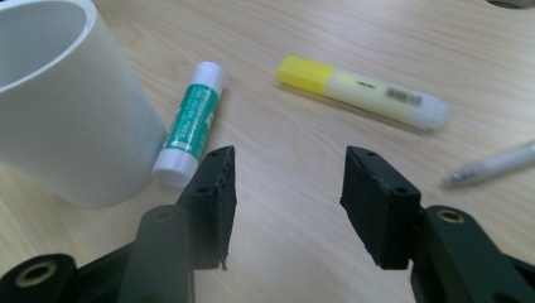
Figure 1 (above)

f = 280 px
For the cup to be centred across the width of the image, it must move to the right.
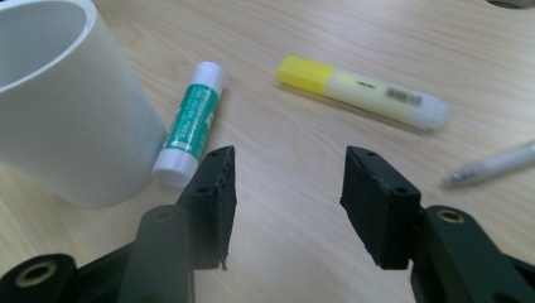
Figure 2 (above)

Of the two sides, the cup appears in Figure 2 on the left.
